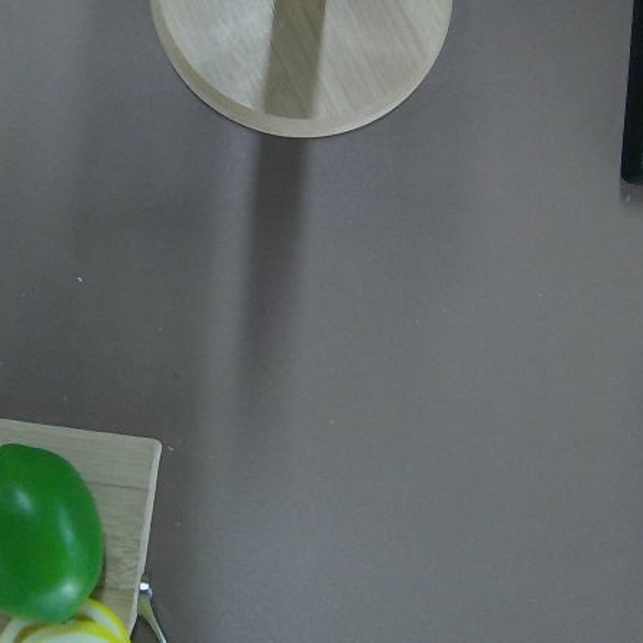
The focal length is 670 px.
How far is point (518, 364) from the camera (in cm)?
32.8
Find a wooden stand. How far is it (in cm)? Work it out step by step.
Location: (301, 35)
Edge pixels: (162, 43), (442, 43)
Apparent span = 442 − 162 = 280 px
True span ≈ 13.9 cm
Distance = focal length × true span ÷ apparent span = 670 × 13.9 ÷ 280 = 33.3 cm
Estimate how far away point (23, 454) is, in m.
0.27
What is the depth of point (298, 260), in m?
0.33
